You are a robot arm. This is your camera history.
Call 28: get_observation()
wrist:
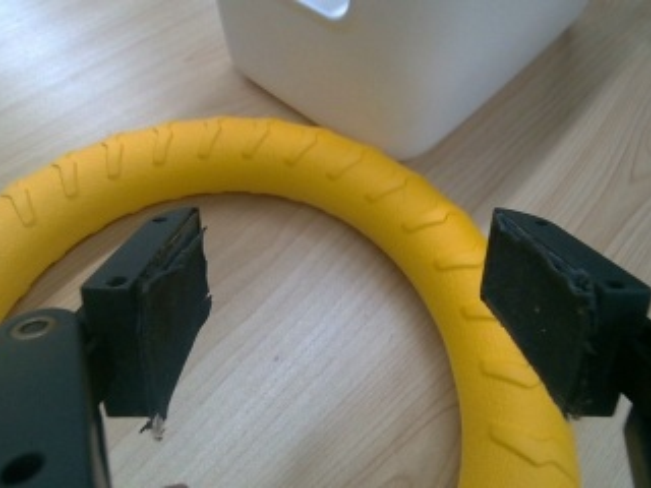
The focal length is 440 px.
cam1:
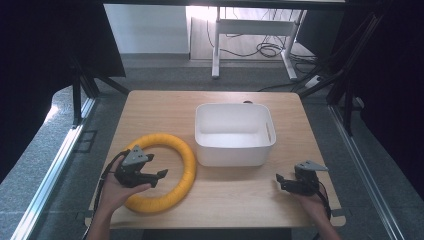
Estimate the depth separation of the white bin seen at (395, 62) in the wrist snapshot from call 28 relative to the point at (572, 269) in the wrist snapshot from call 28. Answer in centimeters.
13 cm
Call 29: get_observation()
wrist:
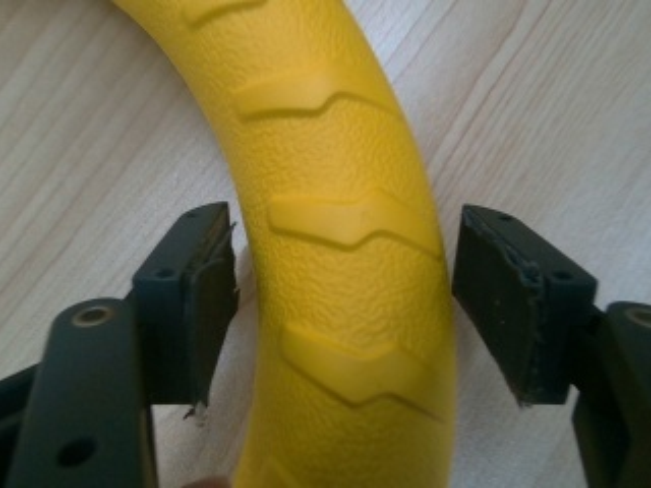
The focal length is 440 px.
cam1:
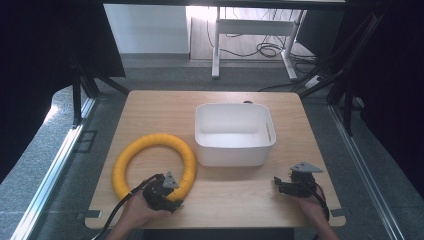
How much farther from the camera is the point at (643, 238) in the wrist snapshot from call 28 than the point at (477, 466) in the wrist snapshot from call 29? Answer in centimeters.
13 cm
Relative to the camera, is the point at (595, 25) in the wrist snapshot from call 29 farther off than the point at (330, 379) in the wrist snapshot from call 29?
yes
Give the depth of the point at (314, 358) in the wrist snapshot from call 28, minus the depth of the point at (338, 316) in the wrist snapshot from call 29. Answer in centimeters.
13 cm
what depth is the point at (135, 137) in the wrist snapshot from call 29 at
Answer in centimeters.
13 cm
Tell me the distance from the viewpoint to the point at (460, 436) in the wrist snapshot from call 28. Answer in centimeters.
19 cm
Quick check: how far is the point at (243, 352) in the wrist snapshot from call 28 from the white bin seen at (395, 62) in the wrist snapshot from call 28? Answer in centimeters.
15 cm
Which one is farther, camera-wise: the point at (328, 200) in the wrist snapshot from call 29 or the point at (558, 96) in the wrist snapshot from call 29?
the point at (558, 96) in the wrist snapshot from call 29
